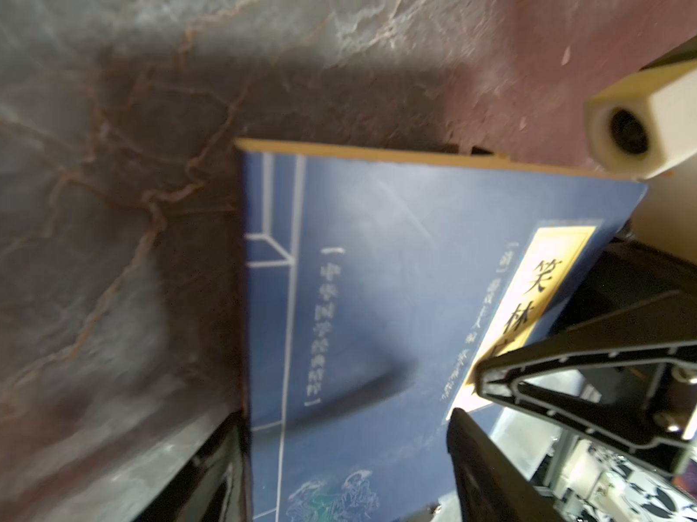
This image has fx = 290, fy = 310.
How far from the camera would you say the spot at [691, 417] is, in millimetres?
104 millimetres.
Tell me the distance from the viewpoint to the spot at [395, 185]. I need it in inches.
2.6 inches.
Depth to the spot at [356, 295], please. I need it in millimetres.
76 millimetres.
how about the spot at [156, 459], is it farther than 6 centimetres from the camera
Yes.
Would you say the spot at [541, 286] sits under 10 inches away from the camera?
Yes.
